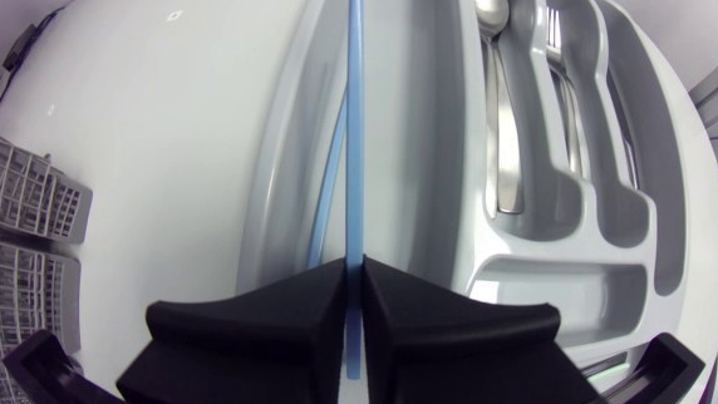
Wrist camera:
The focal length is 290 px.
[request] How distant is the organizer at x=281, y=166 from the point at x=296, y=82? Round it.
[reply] 4 cm
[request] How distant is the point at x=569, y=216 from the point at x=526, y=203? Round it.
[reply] 4 cm
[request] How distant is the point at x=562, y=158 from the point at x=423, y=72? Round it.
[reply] 11 cm
